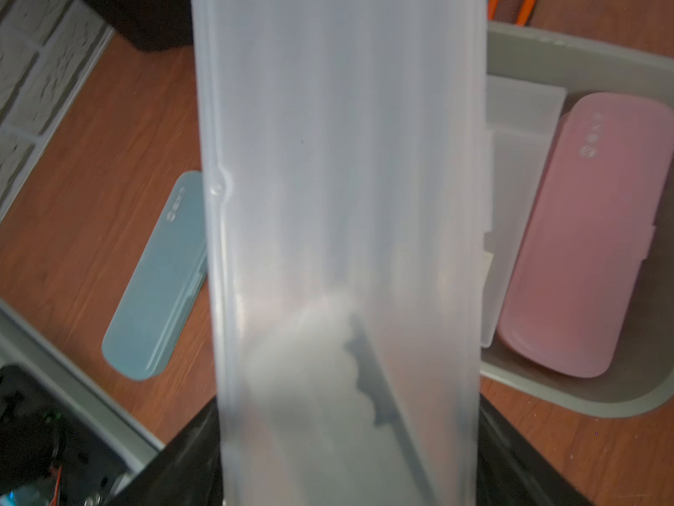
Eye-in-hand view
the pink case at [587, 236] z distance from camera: 8.5 inches
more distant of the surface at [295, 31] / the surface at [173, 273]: The surface at [173, 273]
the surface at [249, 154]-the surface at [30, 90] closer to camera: The surface at [249, 154]
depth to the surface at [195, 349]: 12.3 inches
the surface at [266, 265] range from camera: 3.0 inches
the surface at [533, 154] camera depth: 9.2 inches
